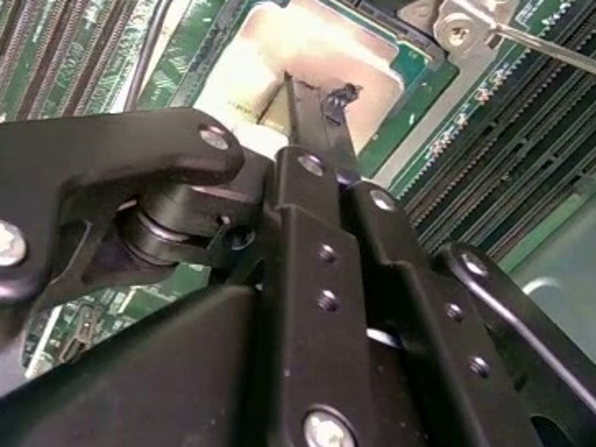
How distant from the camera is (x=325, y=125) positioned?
14.2cm

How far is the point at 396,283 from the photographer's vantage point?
0.103m

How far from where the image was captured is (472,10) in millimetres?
146

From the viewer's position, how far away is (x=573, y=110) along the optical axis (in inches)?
6.61

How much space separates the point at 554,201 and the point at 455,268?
82 mm

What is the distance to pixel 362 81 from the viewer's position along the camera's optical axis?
6.04 inches

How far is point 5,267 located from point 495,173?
141 millimetres

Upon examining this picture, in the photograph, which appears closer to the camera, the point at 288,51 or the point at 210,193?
the point at 210,193

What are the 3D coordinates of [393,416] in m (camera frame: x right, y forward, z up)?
(0.012, 0.083, -0.024)

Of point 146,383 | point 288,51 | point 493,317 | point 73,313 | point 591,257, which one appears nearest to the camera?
point 146,383

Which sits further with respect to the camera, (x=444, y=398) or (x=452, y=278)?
(x=452, y=278)

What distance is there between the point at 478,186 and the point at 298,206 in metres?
0.093

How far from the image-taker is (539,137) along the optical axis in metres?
0.171

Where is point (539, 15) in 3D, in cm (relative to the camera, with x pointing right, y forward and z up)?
(5.7, 15.3, 4.9)

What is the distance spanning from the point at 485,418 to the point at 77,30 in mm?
122

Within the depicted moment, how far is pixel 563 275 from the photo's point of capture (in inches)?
7.51

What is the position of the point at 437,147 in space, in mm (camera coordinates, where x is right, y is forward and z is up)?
(37, 175, 21)

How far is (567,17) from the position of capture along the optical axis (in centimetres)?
15.3

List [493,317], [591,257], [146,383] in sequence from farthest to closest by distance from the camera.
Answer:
[591,257], [493,317], [146,383]

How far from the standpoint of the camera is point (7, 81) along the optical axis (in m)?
0.154

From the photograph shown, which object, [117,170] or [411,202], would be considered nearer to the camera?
[117,170]
